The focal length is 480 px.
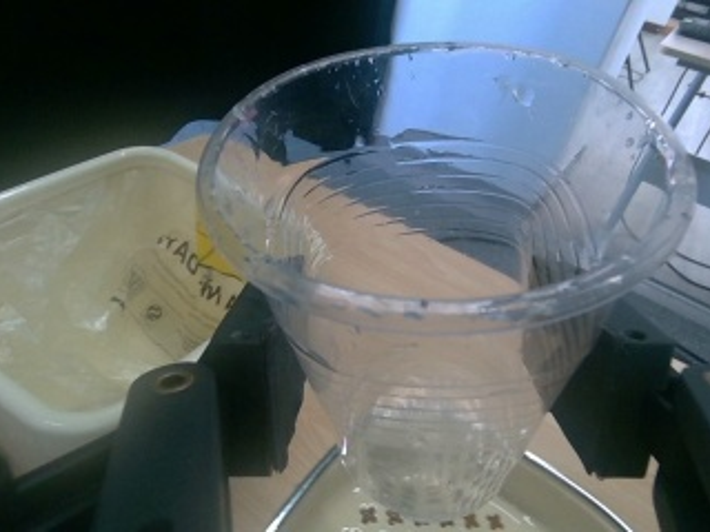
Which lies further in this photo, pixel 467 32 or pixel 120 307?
pixel 467 32

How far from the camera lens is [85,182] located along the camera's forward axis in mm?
288

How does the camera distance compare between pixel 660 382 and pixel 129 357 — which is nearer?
pixel 660 382

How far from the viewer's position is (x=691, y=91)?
149.0cm

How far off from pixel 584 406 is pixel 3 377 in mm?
195

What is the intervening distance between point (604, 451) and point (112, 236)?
0.313m

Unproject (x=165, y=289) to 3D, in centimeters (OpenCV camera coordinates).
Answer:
(-12.9, 1.6, 33.4)

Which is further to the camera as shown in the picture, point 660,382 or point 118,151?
point 118,151

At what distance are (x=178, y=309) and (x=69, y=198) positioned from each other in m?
0.096

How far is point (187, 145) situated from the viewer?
0.599 metres

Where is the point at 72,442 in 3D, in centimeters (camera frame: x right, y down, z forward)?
(-9.8, 6.1, 17.1)

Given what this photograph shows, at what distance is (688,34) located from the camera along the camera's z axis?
1318 millimetres

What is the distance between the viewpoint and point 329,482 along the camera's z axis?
0.193m

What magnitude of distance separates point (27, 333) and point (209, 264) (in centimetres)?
10.6

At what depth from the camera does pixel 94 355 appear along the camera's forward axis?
0.994 ft

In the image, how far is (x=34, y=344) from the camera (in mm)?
279

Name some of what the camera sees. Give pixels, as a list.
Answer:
- ribbed cup (440, 275)

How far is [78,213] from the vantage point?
0.957 ft
